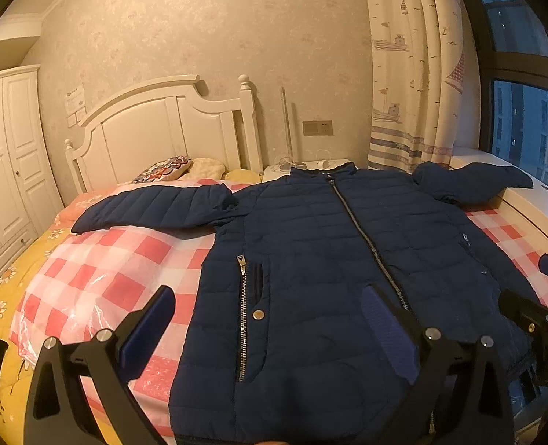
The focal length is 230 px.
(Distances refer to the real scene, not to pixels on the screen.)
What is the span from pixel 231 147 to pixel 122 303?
1140mm

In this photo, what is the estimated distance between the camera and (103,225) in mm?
418

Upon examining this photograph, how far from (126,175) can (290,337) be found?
161.4cm

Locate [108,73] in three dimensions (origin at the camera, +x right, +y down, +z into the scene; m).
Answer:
(-1.150, -1.047, 0.996)

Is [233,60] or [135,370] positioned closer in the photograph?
[135,370]

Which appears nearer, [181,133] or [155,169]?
[155,169]

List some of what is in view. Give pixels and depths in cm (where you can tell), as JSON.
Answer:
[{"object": "white headboard", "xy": [160, 129], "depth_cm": 119.4}, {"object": "navy quilted jacket", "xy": [343, 276], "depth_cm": 27.9}, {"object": "white wardrobe", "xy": [2, 158]}]

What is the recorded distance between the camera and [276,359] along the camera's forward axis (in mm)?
195

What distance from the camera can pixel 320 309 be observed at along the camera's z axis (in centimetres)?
23.6

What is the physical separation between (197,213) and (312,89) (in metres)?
1.078

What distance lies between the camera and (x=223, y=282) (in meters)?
0.286

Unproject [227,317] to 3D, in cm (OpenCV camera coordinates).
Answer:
(-5.4, 11.2, 24.7)

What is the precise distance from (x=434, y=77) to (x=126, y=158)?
5.702 ft

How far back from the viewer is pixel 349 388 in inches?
6.07

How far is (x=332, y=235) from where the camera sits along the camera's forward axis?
368 mm

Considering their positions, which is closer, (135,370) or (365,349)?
(135,370)

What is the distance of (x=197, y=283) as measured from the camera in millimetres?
332

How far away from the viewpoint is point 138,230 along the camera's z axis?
411 millimetres
